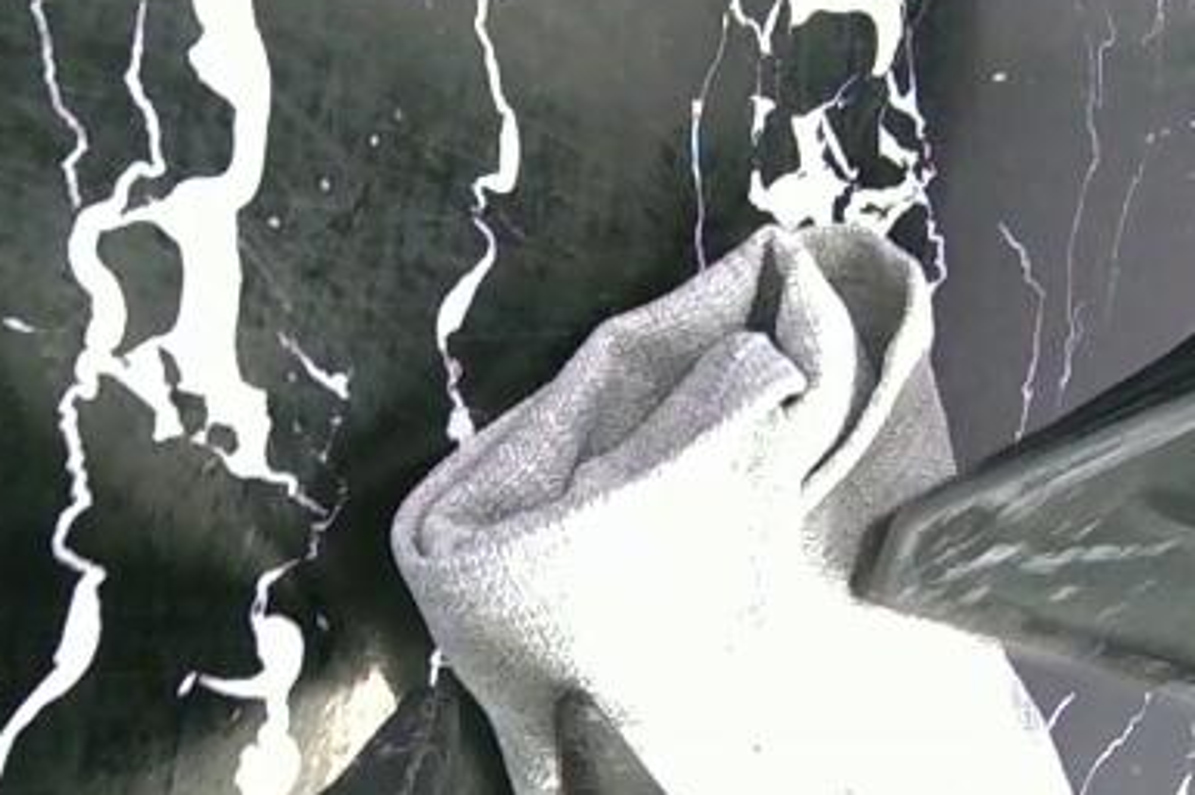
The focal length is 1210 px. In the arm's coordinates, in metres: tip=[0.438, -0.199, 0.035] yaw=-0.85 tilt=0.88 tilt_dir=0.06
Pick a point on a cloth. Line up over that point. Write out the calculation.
Cloth: pixel (637, 541)
Where the gripper would land: (507, 721)
Gap right in the image ~ 0.011 m
Gap up in the image ~ 0.023 m
Image right, in the arm's axes = (cos(yaw), sin(yaw)) = (cos(-0.85), sin(-0.85)) = (0.660, -0.751)
Image up, in the arm's axes = (-sin(yaw), cos(yaw)) = (0.751, 0.660)
Move = gap right * image right + gap up * image up = 0.011 * (0.660, -0.751) + 0.023 * (0.751, 0.660) = (0.025, 0.007) m
Goal = tip + move = (0.438, -0.199) + (0.025, 0.007) = (0.463, -0.192) m
Length of the move = sqrt(0.025**2 + 0.007**2) = 0.026 m
Lined up to begin with (within 0.02 m)? 0.026 >= 0.02, so no
